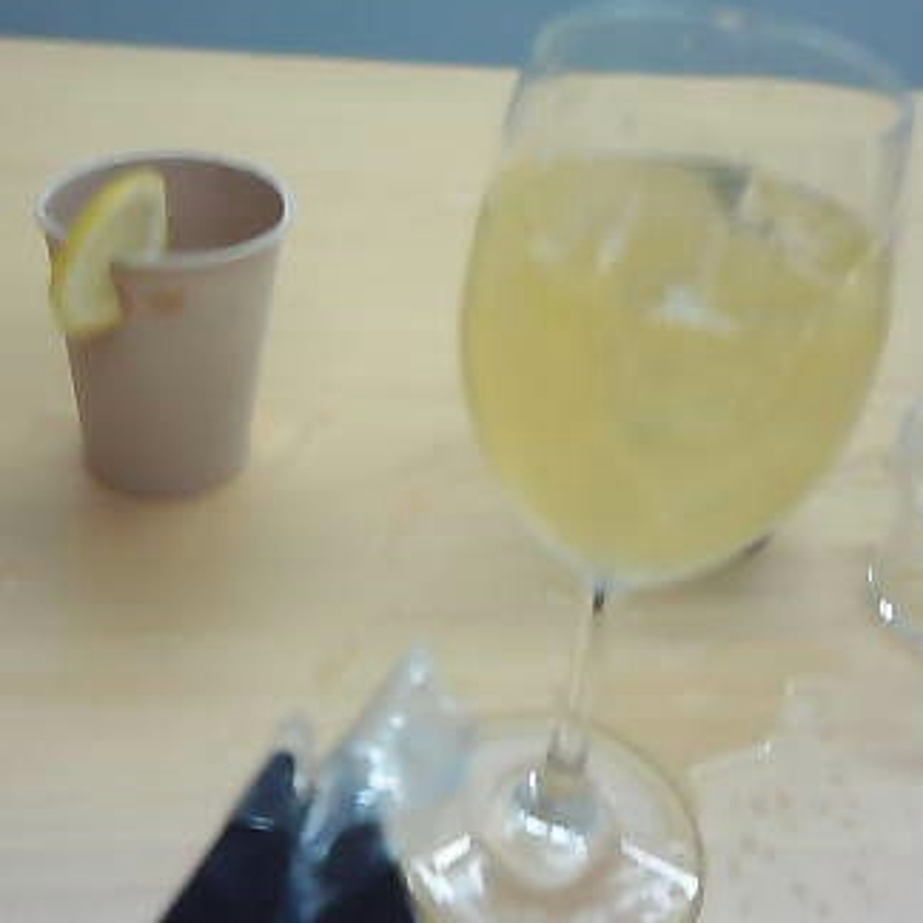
[INFO] the beige cup depth: 14.7 inches
[INFO] gripper advance to level with the pineapple juice: 4.5 inches
[INFO] finger-to-lemon slice gap: 10.6 inches
[INFO] the pineapple juice sideways distance from gripper: 1.7 inches right
